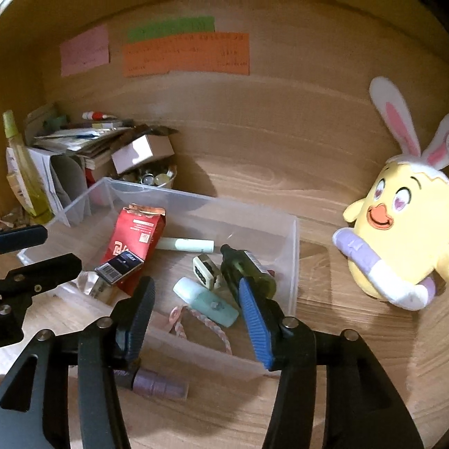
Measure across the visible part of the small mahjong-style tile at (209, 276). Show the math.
True size: about 4.2 cm
Opposite edges: (196, 255), (217, 288)
Size in pixels = sqrt((217 - 196)^2 + (288 - 255)^2) = 39 px
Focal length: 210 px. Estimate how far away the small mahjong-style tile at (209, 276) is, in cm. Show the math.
Depth = focal length * true size / size in pixels = 210 * 4.2 / 39 = 22.6 cm
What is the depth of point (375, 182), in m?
0.199
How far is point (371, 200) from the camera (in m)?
0.195
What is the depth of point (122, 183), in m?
0.270
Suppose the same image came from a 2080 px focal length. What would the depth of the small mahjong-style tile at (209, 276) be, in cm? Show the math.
Depth = focal length * true size / size in pixels = 2080 * 4.2 / 39 = 224.0 cm
